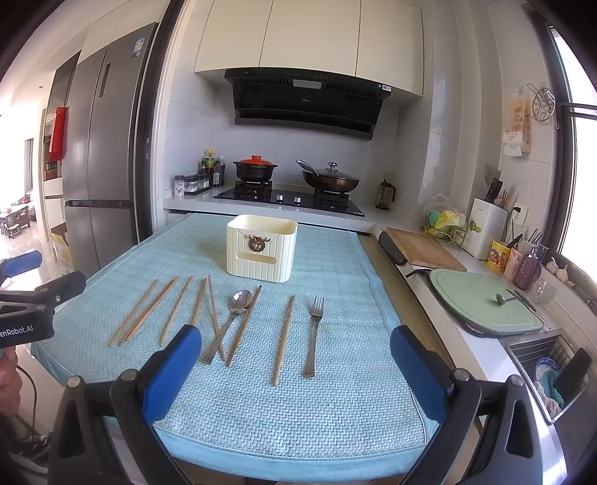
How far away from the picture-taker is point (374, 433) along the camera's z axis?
224 mm

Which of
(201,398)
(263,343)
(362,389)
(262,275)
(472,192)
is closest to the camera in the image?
(201,398)

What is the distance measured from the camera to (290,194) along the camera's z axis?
1.28 meters

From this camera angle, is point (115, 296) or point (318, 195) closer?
point (115, 296)

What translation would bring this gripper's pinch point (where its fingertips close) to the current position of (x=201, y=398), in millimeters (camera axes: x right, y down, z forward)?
(-126, 151, 119)

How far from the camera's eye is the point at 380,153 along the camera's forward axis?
52.67 inches

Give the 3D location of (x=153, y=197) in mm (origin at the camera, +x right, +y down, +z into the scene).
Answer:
(-673, -290, 915)

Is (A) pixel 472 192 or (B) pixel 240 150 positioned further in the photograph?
(B) pixel 240 150

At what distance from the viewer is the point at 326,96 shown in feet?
3.49

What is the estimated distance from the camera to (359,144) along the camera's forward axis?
4.364 feet

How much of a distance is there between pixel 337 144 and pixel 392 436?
4.916 ft

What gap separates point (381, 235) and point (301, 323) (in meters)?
0.56

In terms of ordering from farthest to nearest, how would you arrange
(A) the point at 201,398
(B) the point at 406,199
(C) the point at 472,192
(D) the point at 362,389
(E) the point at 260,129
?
1. (E) the point at 260,129
2. (B) the point at 406,199
3. (C) the point at 472,192
4. (D) the point at 362,389
5. (A) the point at 201,398

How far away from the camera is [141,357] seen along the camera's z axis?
0.28 m

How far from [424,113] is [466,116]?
23.5 centimetres

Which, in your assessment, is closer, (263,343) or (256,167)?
(263,343)

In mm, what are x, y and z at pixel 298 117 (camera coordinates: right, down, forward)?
(23, -854, 1203)

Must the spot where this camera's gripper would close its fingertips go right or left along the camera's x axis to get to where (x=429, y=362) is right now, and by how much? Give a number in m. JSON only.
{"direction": "right", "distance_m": 0.053}

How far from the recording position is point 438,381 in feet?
0.21

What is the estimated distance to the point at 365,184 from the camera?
1.43m

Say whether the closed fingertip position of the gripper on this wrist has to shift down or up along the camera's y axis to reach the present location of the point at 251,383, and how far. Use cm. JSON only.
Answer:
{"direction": "down", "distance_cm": 14.2}

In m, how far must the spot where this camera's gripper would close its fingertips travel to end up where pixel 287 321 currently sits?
0.30

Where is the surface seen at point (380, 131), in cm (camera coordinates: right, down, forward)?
(56.5, -84.3, 127.5)

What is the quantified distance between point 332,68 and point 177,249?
3.571 feet

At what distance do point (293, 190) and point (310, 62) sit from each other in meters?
0.84

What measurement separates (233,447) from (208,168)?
1449 mm

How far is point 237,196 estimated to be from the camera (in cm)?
112.4
